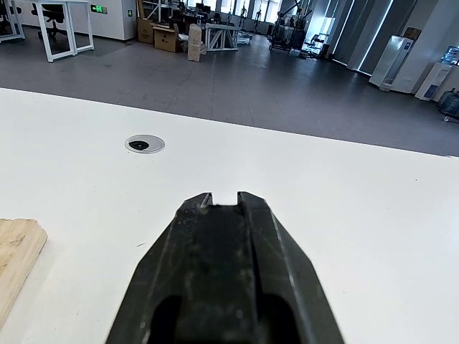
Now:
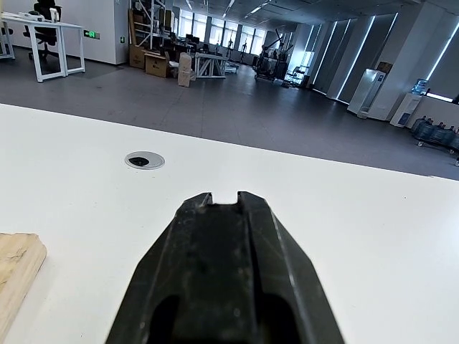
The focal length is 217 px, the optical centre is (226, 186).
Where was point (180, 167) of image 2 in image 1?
[180, 150]
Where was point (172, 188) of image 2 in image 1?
[171, 172]
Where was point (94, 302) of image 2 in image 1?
[91, 283]
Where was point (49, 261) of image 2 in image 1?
[50, 244]
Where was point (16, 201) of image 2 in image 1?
[20, 186]
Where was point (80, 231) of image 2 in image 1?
[80, 216]
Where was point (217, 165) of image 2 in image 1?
[218, 148]
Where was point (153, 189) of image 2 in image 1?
[151, 174]
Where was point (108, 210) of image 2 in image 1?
[107, 195]
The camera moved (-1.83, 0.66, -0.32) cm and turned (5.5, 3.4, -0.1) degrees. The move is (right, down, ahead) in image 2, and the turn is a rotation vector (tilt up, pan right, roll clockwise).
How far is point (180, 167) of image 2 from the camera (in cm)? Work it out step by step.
Match in image 1: (180, 150)
Lens distortion: small
Corrected for the turn = (180, 150) rotated by (-5.5, -3.4, 0.1) degrees = (167, 171)
Disparity in x = 167 - 180 = -13 px
Pixels from centre = 167 - 226 = -59 px
Depth = (focal length · move right - pixels from centre · move ahead) / disparity = (217 · (-1.83) - (-59) · (-0.32)) / (-13) = (-397.11 - 18.88) / (-13) = -415.99 / (-13) = 32.0 cm
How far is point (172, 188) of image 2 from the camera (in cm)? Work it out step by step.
Match in image 1: (171, 172)
Lens distortion: small
Corrected for the turn = (171, 172) rotated by (-5.5, -3.4, 0.1) degrees = (157, 193)
Disparity in x = 157 - 172 = -15 px
Pixels from centre = 157 - 226 = -69 px
Depth = (focal length · move right - pixels from centre · move ahead) / disparity = (217 · (-1.83) - (-69) · (-0.32)) / (-15) = (-397.11 - 22.08) / (-15) = -419.19 / (-15) = 27.9 cm
